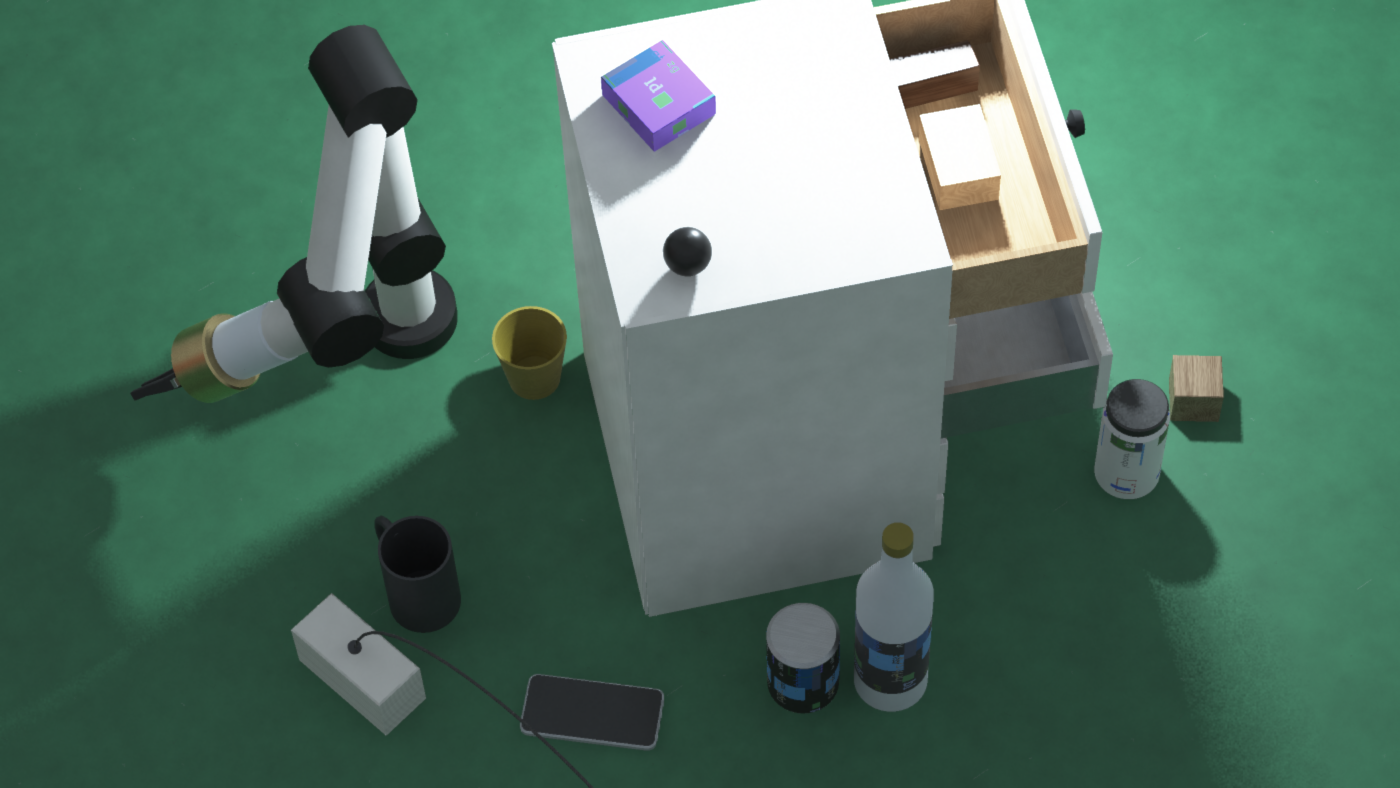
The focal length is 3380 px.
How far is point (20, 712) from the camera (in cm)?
348.7
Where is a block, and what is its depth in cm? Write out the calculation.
Position in the image: (936, 74)
Edge pixels: (897, 84), (978, 63)
Apparent span = sqrt((978 - 897)**2 + (84 - 63)**2) = 84 px
Physical span ~ 8.2 cm
Depth = focal length * physical span / apparent span = 3380 * 8.2 / 84 = 330.0 cm
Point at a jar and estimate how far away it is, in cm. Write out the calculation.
Position in the image: (1132, 439)
Edge pixels: (1099, 433), (1164, 444)
Apparent span = sqrt((1164 - 1099)**2 + (444 - 433)**2) = 66 px
Physical span ~ 6.8 cm
Depth = focal length * physical span / apparent span = 3380 * 6.8 / 66 = 348.2 cm
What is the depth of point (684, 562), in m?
3.44
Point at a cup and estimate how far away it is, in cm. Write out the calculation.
Position in the image: (531, 350)
Edge pixels: (517, 309), (552, 391)
Apparent span = sqrt((552 - 517)**2 + (391 - 309)**2) = 89 px
Physical span ~ 9.6 cm
Depth = focal length * physical span / apparent span = 3380 * 9.6 / 89 = 364.6 cm
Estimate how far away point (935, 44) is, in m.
3.33
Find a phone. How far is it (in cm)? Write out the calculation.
Position in the image: (593, 712)
Edge pixels: (524, 703), (660, 720)
Apparent span = sqrt((660 - 524)**2 + (720 - 703)**2) = 137 px
Physical span ~ 14.1 cm
Depth = focal length * physical span / apparent span = 3380 * 14.1 / 137 = 347.9 cm
